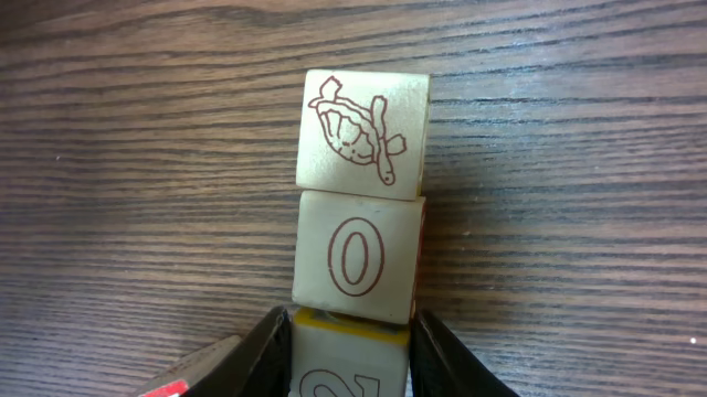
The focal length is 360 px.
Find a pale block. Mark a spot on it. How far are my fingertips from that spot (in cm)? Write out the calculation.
Where the fingertips would meet: pixel (349, 328), depth ≈ 9.5 cm
Pale block: pixel (349, 352), depth ≈ 8.8 cm
Forward = object depth − fingertip depth = 8.8 − 9.5 = -0.7 cm
Right of the fingertips ≈ 0.0 cm
Down from the fingertips ≈ 0.3 cm
Distance = √(forward² + right² + down²) = √((-0.7)² + 0.0² + 0.3²) = 0.8 cm
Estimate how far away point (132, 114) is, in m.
0.136
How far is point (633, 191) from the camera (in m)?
0.099
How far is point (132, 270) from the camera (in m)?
0.140
